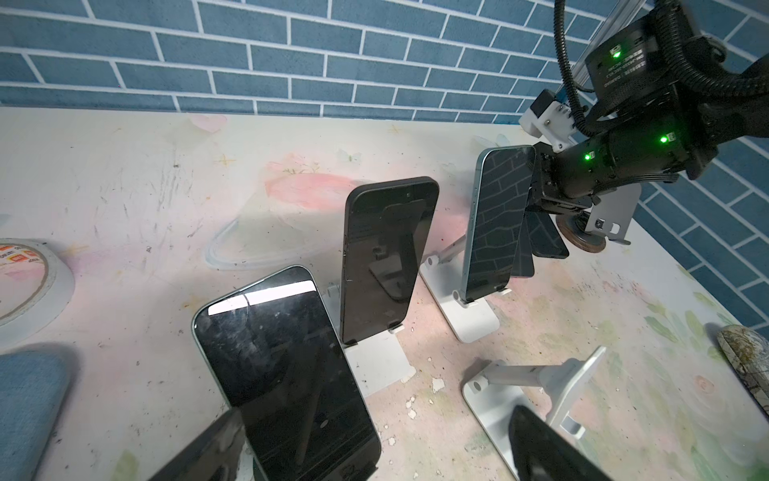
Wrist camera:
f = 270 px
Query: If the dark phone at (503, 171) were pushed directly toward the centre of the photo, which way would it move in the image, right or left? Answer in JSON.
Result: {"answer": "left"}
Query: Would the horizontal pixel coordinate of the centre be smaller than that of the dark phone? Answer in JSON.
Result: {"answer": "yes"}
